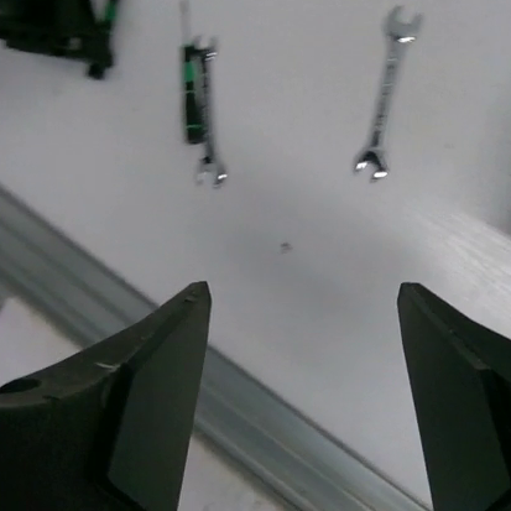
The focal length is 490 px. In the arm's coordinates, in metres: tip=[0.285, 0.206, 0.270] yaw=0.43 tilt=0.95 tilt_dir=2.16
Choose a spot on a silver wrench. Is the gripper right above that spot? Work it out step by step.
Silver wrench: pixel (400, 31)
Where the gripper would land: (377, 271)
Offset right in the picture ≈ 0.026 m
Offset up in the picture ≈ 0.212 m
Picture right, in the arm's axes = (cos(yaw), sin(yaw)) = (cos(0.43), sin(0.43)) = (0.909, 0.417)
Picture up, in the arm's axes = (-sin(yaw), cos(yaw)) = (-0.417, 0.909)
Move = offset right × picture right + offset up × picture up = 0.026 × (0.909, 0.417) + 0.212 × (-0.417, 0.909) = (-0.065, 0.204) m
New position = tip + move = (0.285, 0.206) + (-0.065, 0.204) = (0.220, 0.410) m
Distance to move = √((-0.065)² + 0.204²) = 0.214 m
Lined up (within 0.02 m)? 0.214 ≥ 0.02, so no
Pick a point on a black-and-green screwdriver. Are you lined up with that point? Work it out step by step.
Black-and-green screwdriver: pixel (194, 126)
Where the gripper would land: (377, 271)
Offset right in the picture ≈ -0.169 m
Offset up in the picture ≈ 0.137 m
Picture right, in the arm's axes = (cos(yaw), sin(yaw)) = (cos(0.43), sin(0.43)) = (0.909, 0.417)
Picture up, in the arm's axes = (-sin(yaw), cos(yaw)) = (-0.417, 0.909)
Move = offset right × picture right + offset up × picture up = -0.169 × (0.909, 0.417) + 0.137 × (-0.417, 0.909) = (-0.211, 0.054) m
New position = tip + move = (0.285, 0.206) + (-0.211, 0.054) = (0.074, 0.260) m
Distance to move = √((-0.211)² + 0.054²) = 0.218 m
Lined up (within 0.02 m)? 0.218 ≥ 0.02, so no
